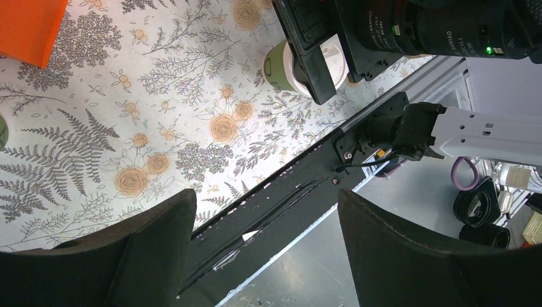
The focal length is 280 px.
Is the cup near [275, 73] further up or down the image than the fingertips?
Up
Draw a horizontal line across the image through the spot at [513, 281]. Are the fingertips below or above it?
Above
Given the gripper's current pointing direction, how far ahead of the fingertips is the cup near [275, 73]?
Approx. 0.263 m
